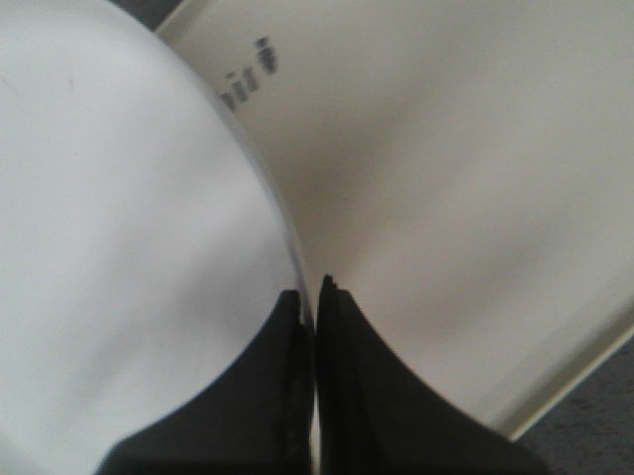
Q: Distance of point 51,320 from the lens, in centimetres?
A: ~17.2 centimetres
Q: What's the range from the camera to point 263,97, in centimetres?
A: ~24.5 centimetres
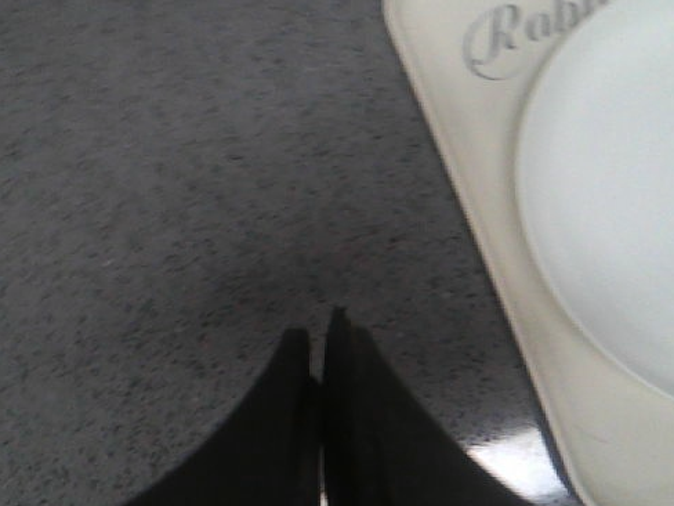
Q: Distance of point 520,461 from the lens, in centimetres?
A: ~28.5 centimetres
Q: What's the range from the camera to point 31,212, in centimetres?
A: ~31.9 centimetres
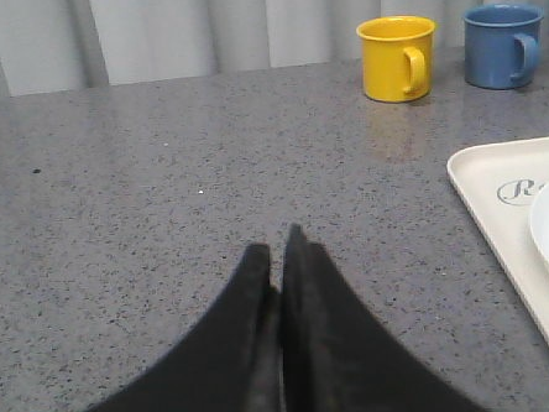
Q: Distance of point 136,392 from the lens, in centimetres?
A: ~7.1 centimetres
Q: What's the range from the camera to point 414,276, in centimetres?
A: ~37.2 centimetres
